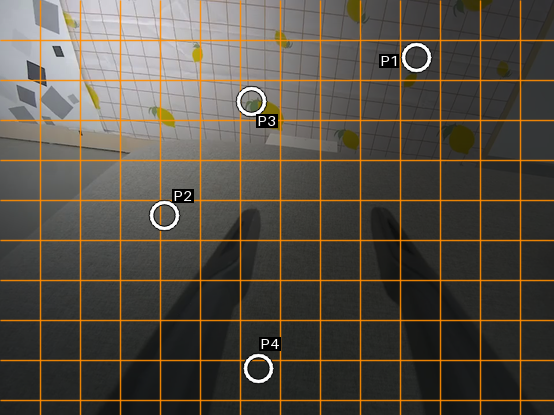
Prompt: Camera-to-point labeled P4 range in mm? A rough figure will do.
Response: approx. 170 mm

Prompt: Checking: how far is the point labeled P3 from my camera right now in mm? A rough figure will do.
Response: approx. 865 mm

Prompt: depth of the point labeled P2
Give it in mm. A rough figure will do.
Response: approx. 282 mm

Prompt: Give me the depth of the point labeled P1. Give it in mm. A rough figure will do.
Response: approx. 706 mm

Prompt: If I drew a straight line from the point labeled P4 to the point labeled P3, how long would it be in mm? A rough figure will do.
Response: approx. 814 mm

